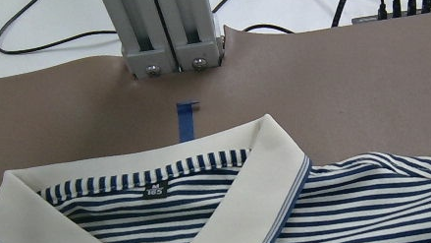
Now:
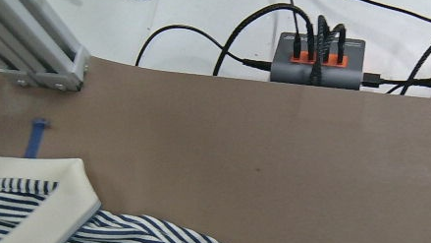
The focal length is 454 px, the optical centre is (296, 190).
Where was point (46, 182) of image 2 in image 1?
[233, 151]
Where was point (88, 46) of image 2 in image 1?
hidden
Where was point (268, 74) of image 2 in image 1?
hidden
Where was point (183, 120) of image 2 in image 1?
[346, 64]
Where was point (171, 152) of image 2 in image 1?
[351, 94]
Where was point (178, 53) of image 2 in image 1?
hidden
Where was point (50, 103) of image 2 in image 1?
[189, 86]
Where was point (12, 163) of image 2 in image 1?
[177, 148]
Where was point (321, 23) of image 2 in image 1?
out of view
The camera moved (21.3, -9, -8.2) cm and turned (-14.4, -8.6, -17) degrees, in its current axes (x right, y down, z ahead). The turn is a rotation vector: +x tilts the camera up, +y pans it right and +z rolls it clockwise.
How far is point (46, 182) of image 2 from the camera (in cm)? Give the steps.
In image 1: (233, 151)
Lens distortion: small
Corrected for the turn = (233, 151) rotated by (14.4, 8.6, 17) degrees = (332, 25)
Shift in x = 332 - 46 = 286 px
Pixels from centre = 332 - 296 = 36 px
Depth = (focal length * move right - pixels from centre * move ahead) / shift = (454 * 21.3 - 36 * (-8.2)) / 286 = (9670.2 - (-295.2)) / 286 = 9965.4 / 286 = 34.8 cm
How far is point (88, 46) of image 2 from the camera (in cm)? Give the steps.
In image 1: hidden, so can't triangulate
Estimated depth ~ 52.2 cm
